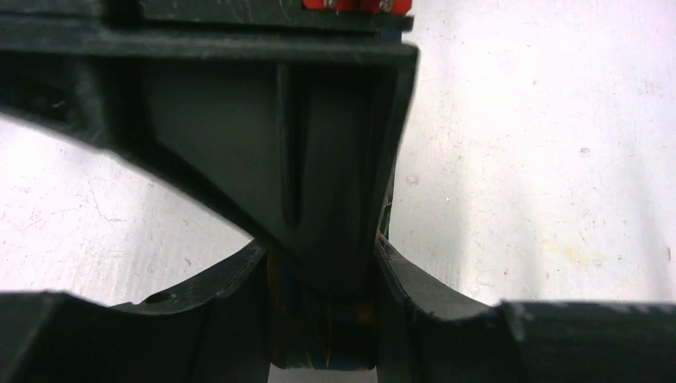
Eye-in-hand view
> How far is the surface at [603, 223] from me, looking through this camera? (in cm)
Estimated at 16 cm.
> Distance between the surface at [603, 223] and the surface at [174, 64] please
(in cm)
~18 cm
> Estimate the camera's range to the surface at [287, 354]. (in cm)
12 cm or so.
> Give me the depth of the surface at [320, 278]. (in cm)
I'd say 10 cm.
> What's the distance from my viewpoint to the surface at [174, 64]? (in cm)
The depth is 7 cm.
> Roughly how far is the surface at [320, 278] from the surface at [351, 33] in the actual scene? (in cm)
Somewhere around 7 cm.
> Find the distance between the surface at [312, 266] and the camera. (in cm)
Its depth is about 10 cm.
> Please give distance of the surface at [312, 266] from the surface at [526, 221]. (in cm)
Just about 11 cm.
